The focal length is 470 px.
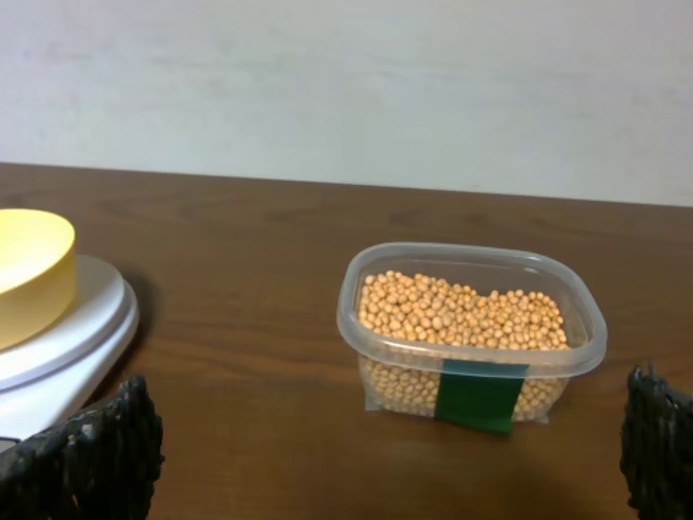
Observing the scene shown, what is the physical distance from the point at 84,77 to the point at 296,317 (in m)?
0.434

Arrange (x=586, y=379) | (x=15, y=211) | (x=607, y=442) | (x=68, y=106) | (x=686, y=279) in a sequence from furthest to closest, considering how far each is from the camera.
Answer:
(x=68, y=106)
(x=686, y=279)
(x=15, y=211)
(x=586, y=379)
(x=607, y=442)

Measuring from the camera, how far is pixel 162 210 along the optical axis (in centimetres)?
55.9

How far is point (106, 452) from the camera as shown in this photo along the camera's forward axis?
0.080m

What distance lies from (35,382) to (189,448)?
0.332 feet

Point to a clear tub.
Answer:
(354, 330)

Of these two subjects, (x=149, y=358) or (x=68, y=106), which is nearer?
(x=149, y=358)

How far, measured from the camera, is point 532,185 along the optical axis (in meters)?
0.598

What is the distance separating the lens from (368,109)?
1.870 feet

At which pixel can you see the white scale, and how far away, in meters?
(77, 335), 0.312 meters

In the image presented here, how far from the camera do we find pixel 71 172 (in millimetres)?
661

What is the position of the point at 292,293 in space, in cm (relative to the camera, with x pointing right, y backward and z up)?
(-4.6, -41.4, -2.9)

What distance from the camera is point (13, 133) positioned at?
637 millimetres

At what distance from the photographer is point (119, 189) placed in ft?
1.995

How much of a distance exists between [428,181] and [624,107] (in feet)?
0.824

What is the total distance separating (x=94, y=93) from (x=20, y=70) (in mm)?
87

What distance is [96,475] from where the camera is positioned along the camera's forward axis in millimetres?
78

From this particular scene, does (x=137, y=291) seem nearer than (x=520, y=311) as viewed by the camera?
No

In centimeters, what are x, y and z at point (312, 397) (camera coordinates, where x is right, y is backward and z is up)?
(-2.2, -31.5, -9.2)
